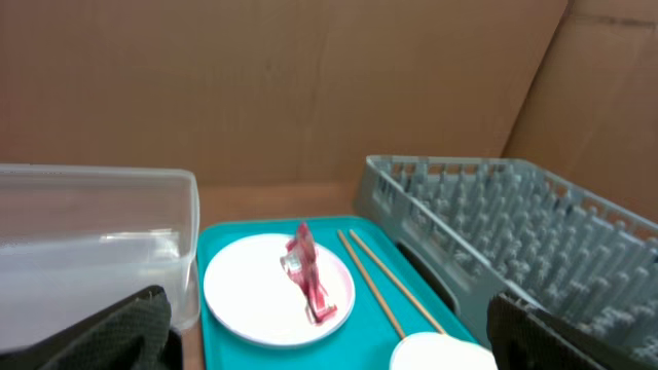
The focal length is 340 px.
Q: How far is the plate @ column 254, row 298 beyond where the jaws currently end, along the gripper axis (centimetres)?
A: 23.3 cm.
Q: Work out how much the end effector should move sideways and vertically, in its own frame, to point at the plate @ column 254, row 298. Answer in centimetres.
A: Left: 9.2 cm, then down: 22.9 cm.
